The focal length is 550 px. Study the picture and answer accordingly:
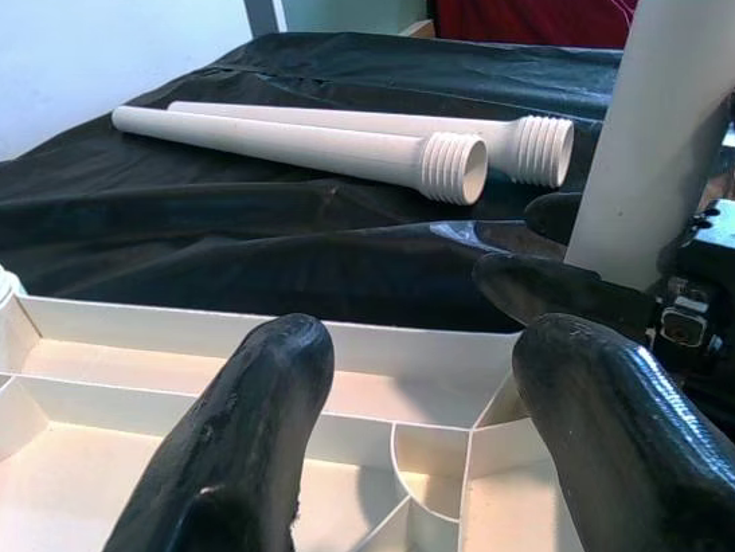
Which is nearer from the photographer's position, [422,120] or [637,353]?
[637,353]

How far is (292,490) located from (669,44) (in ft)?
0.52

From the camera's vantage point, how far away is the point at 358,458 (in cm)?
22.0

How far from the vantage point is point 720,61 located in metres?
0.15

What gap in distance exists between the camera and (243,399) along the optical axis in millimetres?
70

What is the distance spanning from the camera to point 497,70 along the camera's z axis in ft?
2.20

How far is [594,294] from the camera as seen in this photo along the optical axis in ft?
0.62

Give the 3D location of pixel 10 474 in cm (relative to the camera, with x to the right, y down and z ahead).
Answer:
(-15.5, 8.6, 23.8)

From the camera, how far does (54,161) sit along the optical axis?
526 mm

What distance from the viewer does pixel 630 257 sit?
18.9 centimetres

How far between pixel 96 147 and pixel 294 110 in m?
0.22

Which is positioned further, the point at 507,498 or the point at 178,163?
the point at 178,163

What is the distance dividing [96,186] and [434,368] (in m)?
0.37

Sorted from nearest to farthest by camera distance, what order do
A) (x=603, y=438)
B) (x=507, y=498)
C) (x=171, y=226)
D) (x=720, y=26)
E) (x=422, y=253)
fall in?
(x=603, y=438), (x=720, y=26), (x=507, y=498), (x=422, y=253), (x=171, y=226)

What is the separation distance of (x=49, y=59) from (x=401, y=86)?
381 mm

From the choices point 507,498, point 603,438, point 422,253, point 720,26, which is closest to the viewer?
point 603,438

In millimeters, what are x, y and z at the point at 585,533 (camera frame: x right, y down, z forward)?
(31, 37, 77)

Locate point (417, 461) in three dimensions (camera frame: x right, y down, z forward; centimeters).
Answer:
(2.0, 7.3, 21.4)

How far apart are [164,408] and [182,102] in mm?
424

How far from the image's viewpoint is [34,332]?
295 mm

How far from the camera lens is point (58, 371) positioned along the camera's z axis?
27.9 cm

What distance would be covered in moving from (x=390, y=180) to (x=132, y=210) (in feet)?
0.64

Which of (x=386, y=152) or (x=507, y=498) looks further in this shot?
(x=386, y=152)
